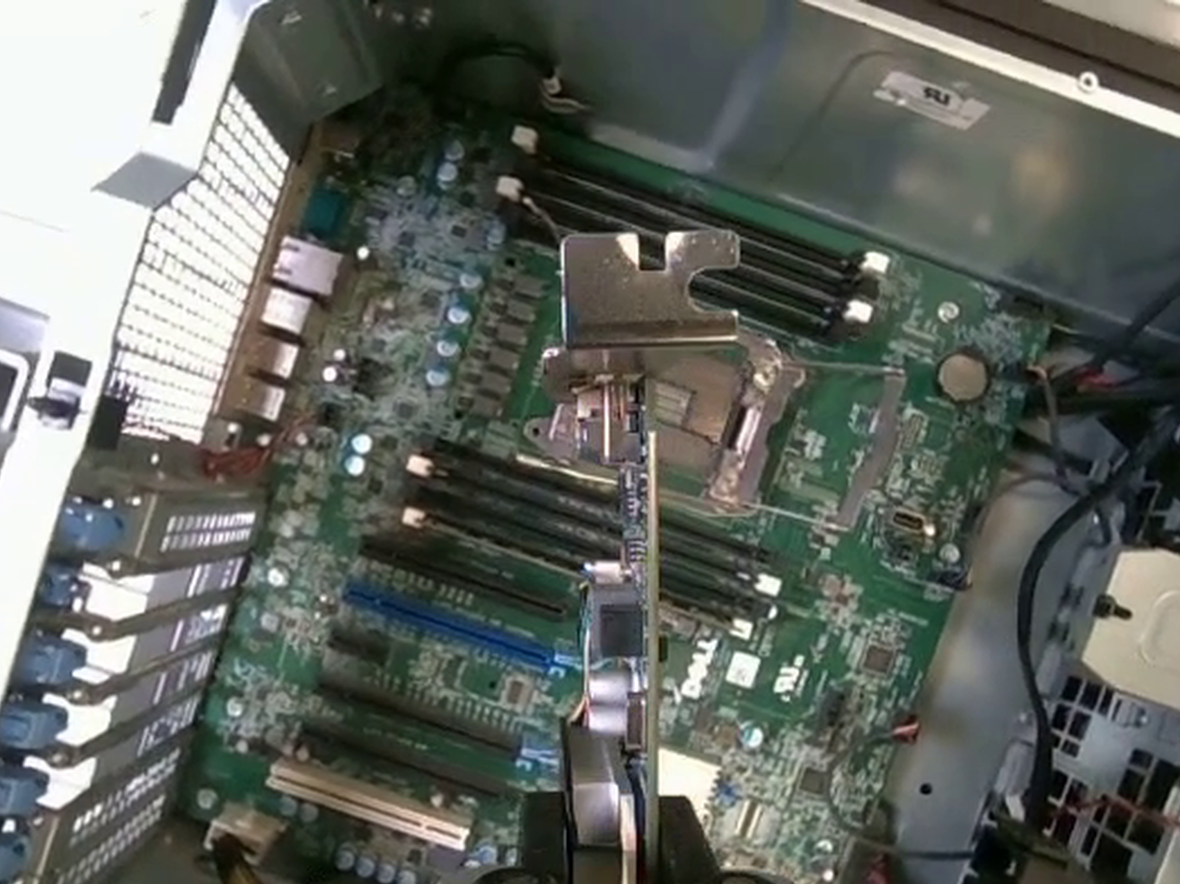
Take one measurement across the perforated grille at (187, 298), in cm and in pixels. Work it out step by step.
True span ~ 10.8 cm
Edge pixels: (145, 434), (247, 105)
Span in the image = sqrt((247 - 145)**2 + (434 - 105)**2) = 344 px
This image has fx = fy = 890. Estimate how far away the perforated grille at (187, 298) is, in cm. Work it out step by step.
Distance from the camera = focal length * true span / span in the image = 890 * 10.8 / 344 = 27.9 cm
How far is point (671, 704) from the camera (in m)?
0.373
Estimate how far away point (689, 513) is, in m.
0.367
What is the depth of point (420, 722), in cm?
36.8
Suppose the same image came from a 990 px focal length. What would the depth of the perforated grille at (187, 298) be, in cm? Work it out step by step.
Distance from the camera = focal length * true span / span in the image = 990 * 10.8 / 344 = 31.1 cm
